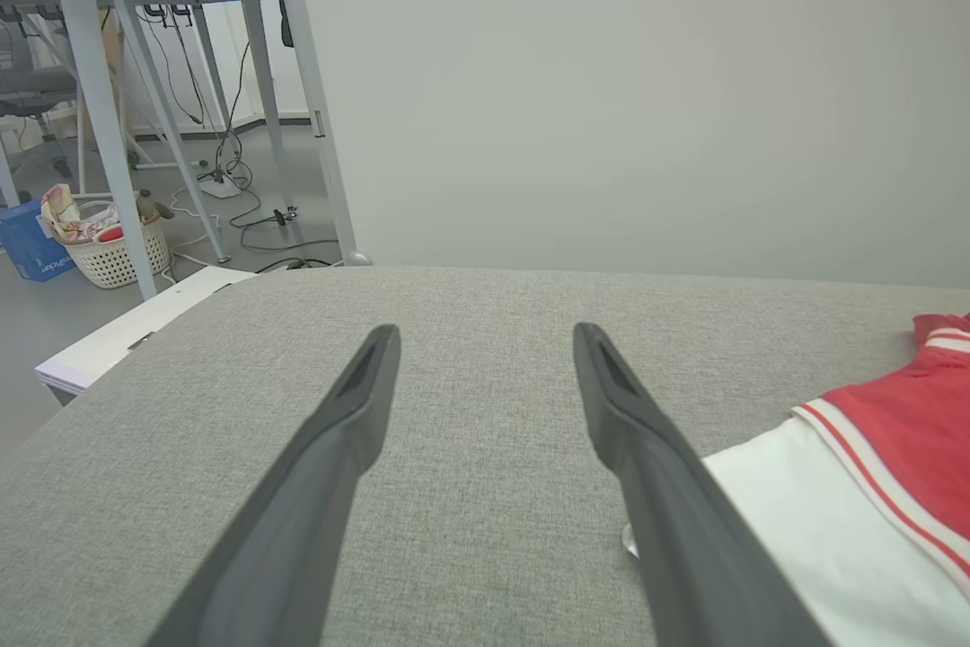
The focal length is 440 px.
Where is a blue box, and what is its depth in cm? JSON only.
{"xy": [39, 257], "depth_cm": 117.9}
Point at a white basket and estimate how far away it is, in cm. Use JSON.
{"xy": [103, 261], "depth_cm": 110.7}
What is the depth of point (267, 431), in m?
0.239
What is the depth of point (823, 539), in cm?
16.8
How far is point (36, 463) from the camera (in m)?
0.243
